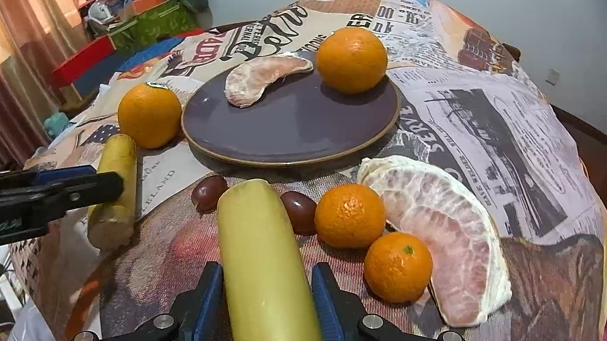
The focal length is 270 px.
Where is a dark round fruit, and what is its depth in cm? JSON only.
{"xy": [300, 207], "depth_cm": 14.8}
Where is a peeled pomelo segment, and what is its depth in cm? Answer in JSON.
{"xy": [247, 82], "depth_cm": 24.9}
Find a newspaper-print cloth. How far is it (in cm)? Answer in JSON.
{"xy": [474, 118], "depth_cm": 18.8}
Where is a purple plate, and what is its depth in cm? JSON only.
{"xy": [300, 122], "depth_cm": 21.7}
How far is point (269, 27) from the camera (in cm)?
40.4
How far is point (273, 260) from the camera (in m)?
0.108
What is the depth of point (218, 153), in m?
0.186
